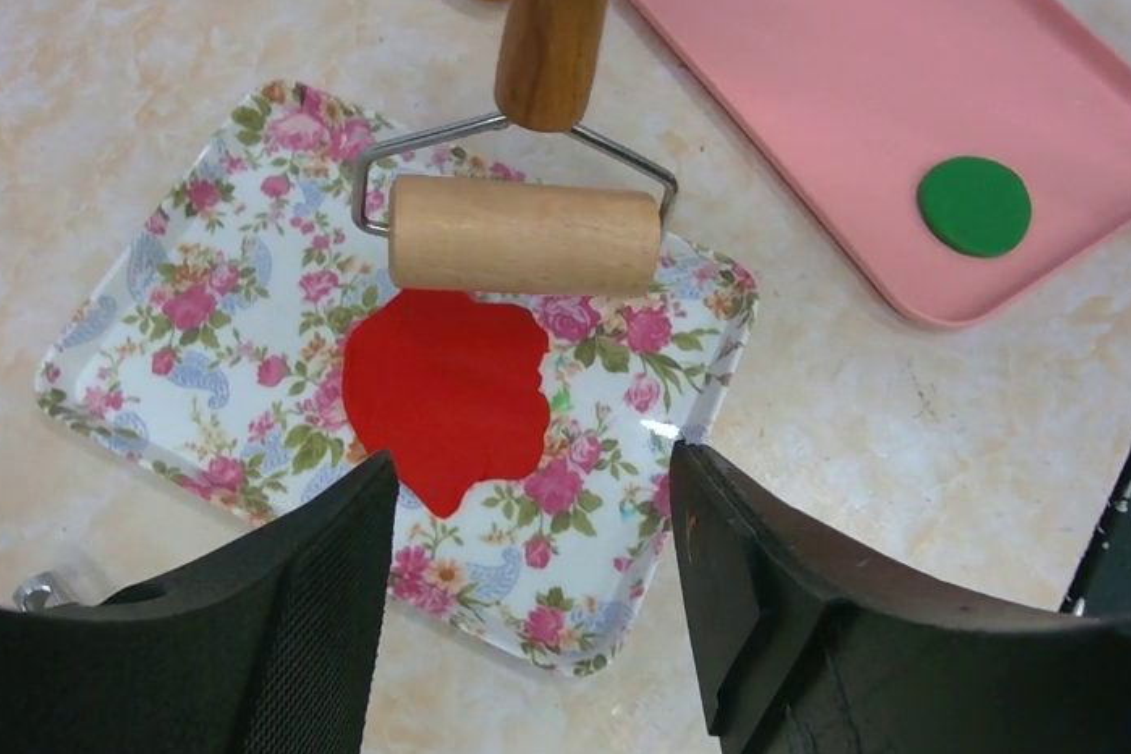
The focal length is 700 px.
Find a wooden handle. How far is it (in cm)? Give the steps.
Position in the image: (554, 25)
Endpoints: (502, 44), (596, 62)
Apparent size = √((596 − 502)² + (62 − 44)²) = 96 px
Real size ≈ 2.6 cm
Distance from the camera = focal length × real size / apparent size = 700 × 2.6 / 96 = 19.0 cm
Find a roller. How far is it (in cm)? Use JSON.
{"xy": [487, 235], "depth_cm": 23.7}
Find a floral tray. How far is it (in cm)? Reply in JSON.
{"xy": [191, 364], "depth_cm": 34.0}
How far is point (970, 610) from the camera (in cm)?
6.3
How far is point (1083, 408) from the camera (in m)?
0.34
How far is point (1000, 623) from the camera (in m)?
0.05
